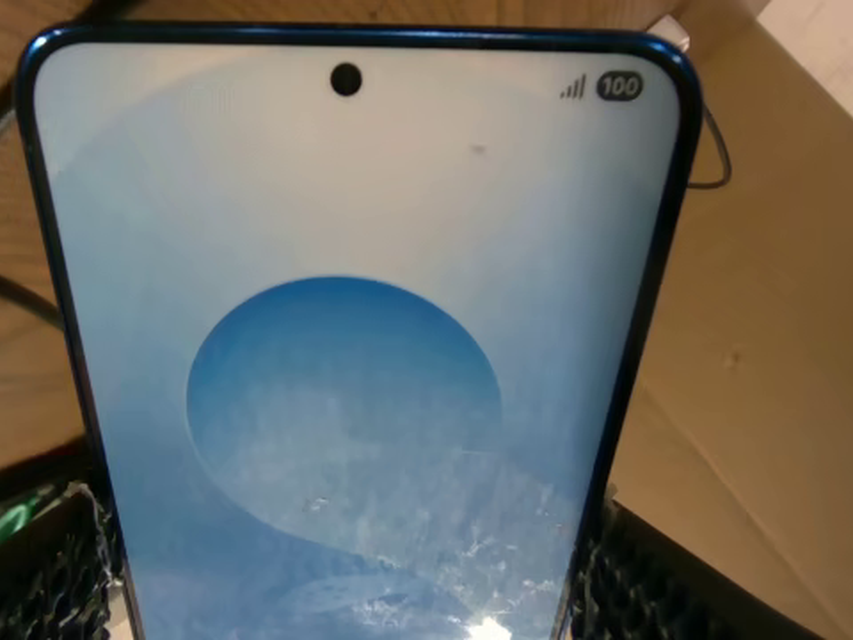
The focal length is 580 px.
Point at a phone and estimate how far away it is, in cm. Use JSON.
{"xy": [358, 207], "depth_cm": 7.1}
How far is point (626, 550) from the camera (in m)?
0.078
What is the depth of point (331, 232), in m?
0.073
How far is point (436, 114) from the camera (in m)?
0.067
